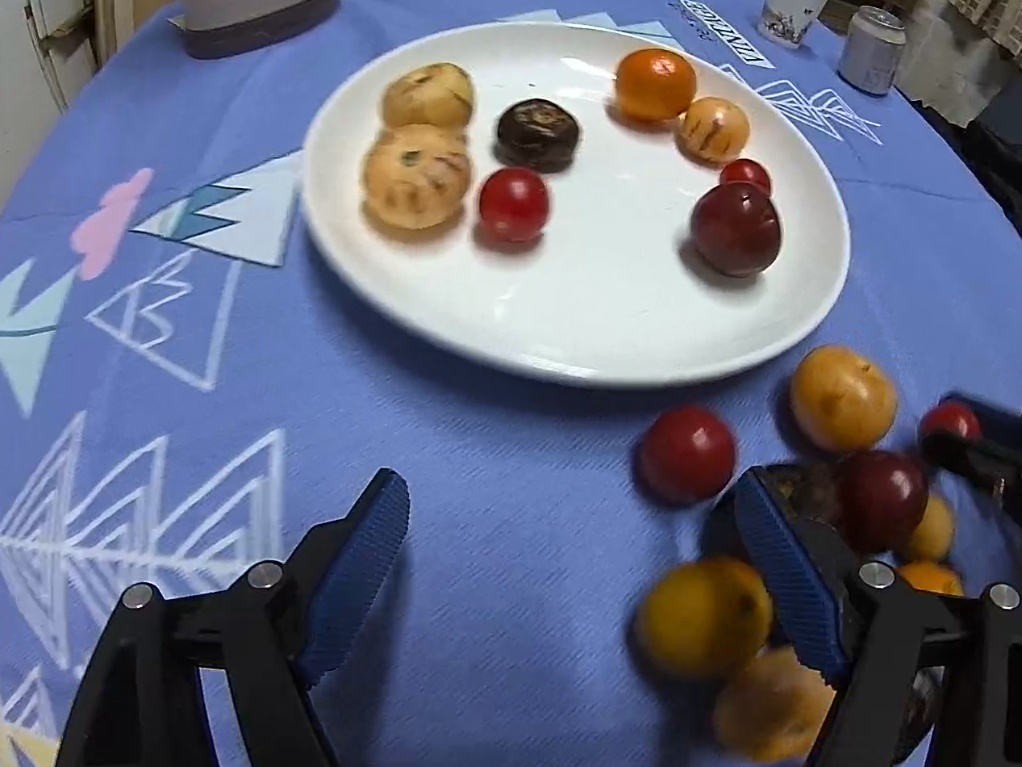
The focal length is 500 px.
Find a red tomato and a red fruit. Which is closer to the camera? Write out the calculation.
Red tomato: at (511, 199), depth ≈ 18.1 cm
Red fruit: at (686, 450), depth ≈ 14.3 cm
Compare the depths: 14.3 < 18.1
Closer to the camera: red fruit
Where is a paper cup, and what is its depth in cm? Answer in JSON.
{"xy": [794, 2], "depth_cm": 39.8}
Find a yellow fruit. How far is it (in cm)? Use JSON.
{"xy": [703, 621], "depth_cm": 10.9}
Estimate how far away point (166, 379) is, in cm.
14.8
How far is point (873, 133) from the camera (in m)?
0.36
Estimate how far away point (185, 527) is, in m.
0.12
